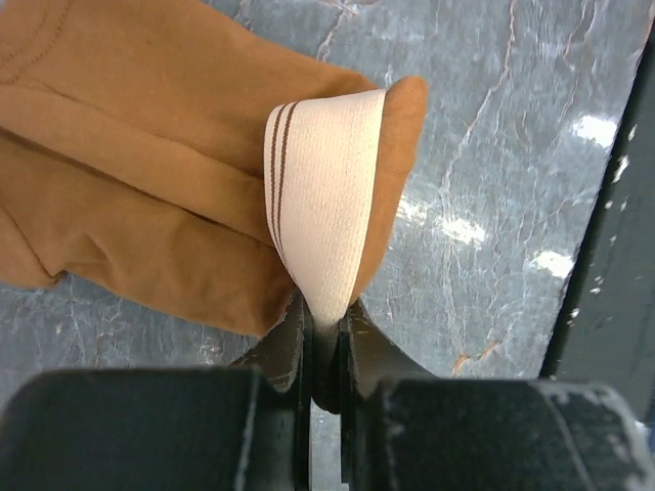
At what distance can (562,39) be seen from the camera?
0.181 metres

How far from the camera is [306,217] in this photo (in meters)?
0.117

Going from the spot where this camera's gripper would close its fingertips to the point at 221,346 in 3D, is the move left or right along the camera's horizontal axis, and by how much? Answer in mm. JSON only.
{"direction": "left", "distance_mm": 42}

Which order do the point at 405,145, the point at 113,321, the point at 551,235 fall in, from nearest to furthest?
the point at 405,145 < the point at 113,321 < the point at 551,235

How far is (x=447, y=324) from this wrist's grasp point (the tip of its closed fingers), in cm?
5.9

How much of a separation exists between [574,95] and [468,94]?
0.054m

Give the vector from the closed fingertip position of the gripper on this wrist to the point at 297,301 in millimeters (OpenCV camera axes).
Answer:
(-10, -2, -24)

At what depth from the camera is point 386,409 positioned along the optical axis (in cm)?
3.2

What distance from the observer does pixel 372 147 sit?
11.7cm

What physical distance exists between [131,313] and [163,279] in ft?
0.080

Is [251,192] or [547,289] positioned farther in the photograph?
[547,289]

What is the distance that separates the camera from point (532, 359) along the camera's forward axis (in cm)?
18.2

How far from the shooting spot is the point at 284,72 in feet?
0.467

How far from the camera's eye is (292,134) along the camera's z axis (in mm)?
120

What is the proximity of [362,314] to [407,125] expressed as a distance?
0.059m

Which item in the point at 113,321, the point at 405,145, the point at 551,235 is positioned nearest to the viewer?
the point at 405,145

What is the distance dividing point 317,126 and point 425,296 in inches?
3.51

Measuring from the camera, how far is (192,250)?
5.57 inches

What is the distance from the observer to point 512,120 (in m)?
0.177

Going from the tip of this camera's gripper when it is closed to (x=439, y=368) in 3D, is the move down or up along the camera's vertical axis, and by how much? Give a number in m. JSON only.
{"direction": "down", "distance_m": 0.034}

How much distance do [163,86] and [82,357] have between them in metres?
0.103

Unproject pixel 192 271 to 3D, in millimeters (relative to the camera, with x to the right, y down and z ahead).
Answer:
(-49, 9, 141)

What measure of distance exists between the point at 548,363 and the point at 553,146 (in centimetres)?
10.0

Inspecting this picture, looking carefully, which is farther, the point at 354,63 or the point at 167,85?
the point at 354,63

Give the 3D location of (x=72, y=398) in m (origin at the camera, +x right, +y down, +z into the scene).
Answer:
(-0.022, 0.013, 0.033)

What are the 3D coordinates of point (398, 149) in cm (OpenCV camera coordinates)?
(2.0, -3.0, 12.2)

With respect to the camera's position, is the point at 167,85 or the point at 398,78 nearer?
the point at 167,85
